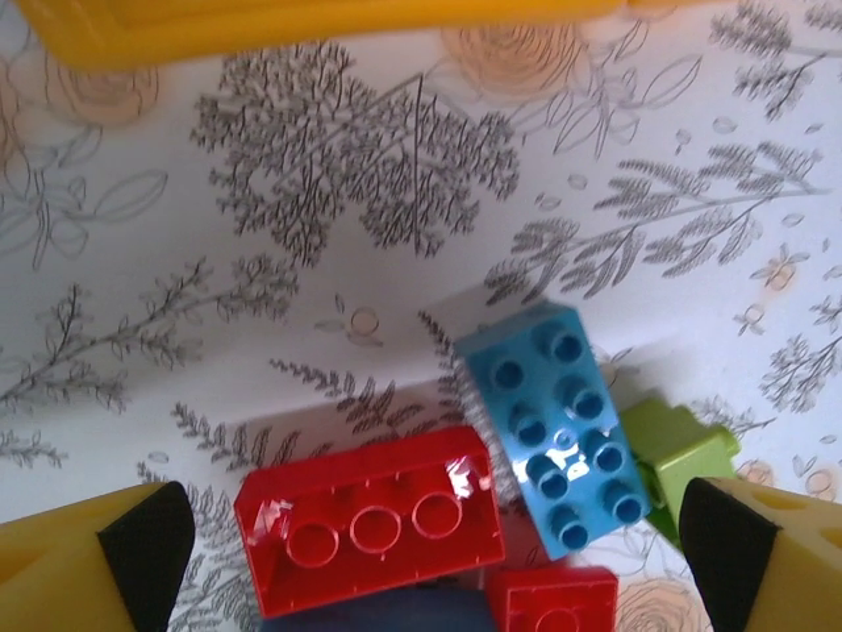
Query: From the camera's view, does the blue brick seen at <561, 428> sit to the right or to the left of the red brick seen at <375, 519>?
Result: Right
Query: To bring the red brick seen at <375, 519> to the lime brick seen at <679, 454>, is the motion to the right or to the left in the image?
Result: Right
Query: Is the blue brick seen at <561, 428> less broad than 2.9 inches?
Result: Yes
